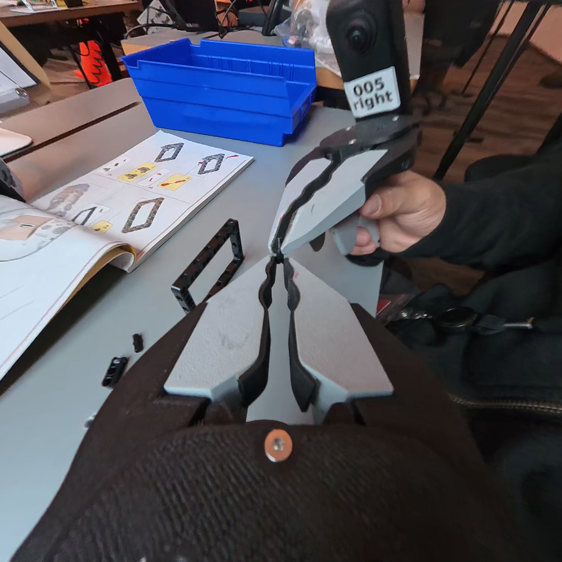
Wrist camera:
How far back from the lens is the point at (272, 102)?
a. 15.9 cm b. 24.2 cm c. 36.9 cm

c.

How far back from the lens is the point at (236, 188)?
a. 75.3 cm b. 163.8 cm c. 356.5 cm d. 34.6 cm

d.

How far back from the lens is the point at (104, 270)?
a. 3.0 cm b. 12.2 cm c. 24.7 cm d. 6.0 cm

c.

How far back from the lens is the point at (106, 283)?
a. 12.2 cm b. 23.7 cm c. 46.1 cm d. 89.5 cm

b.

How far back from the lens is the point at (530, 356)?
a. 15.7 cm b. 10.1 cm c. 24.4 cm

a.

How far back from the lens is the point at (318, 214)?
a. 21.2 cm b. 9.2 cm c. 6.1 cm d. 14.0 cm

d.

